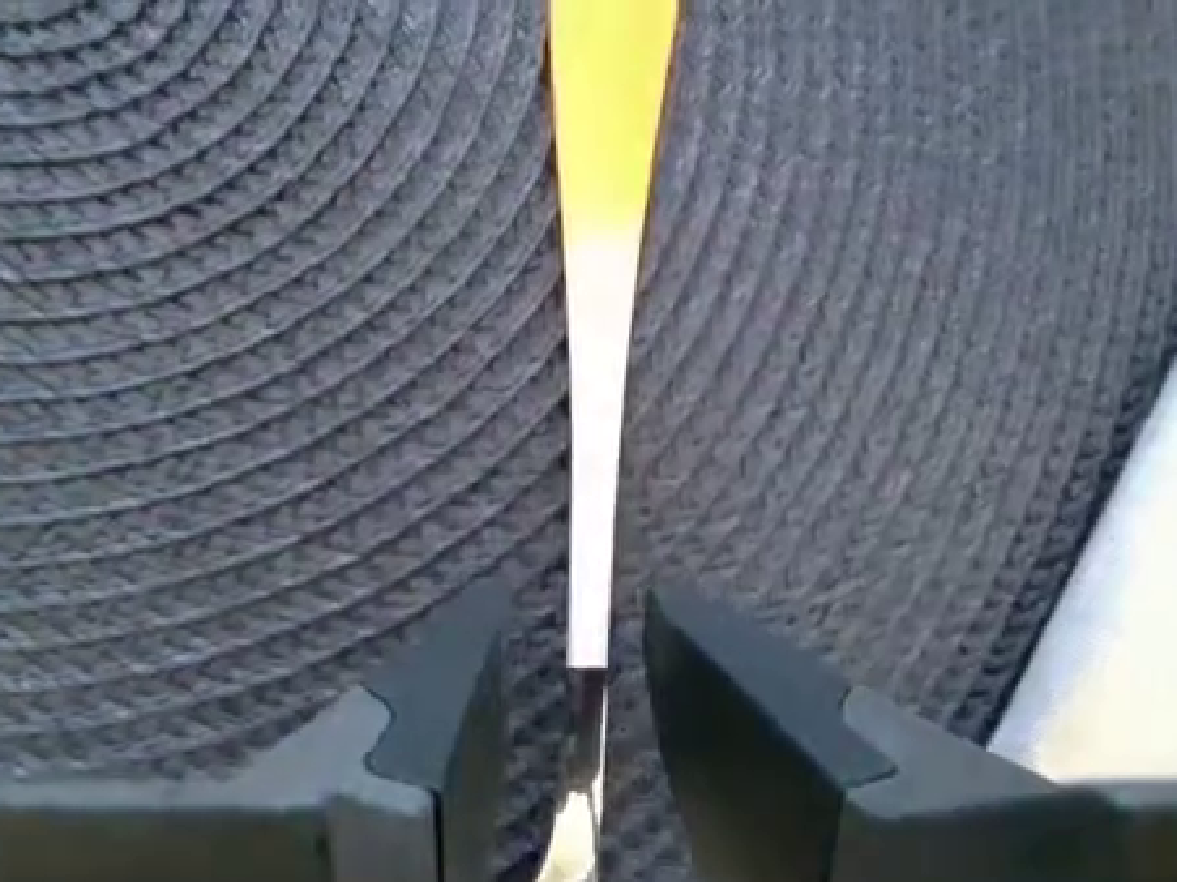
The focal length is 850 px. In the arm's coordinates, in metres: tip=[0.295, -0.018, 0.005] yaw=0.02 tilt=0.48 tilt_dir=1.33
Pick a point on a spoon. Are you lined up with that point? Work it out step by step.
Spoon: at (593, 173)
Going straight down, the gripper lands at: (567, 618)
Offset right in the picture ≈ 0.004 m
Offset up in the picture ≈ 0.069 m
Picture right, in the arm's axes = (cos(yaw), sin(yaw)) = (cos(0.02), sin(0.02)) = (1.000, 0.020)
Picture up, in the arm's axes = (-sin(yaw), cos(yaw)) = (-0.020, 1.000)
Move = offset right * picture right + offset up * picture up = 0.004 * (1.000, 0.020) + 0.069 * (-0.020, 1.000) = (0.003, 0.069) m
New position = tip + move = (0.295, -0.018) + (0.003, 0.069) = (0.298, 0.051) m
Distance to move = sqrt(0.003^2 + 0.069^2) = 0.069 m
Lined up (within 0.02 m)? 0.069 >= 0.02, so no
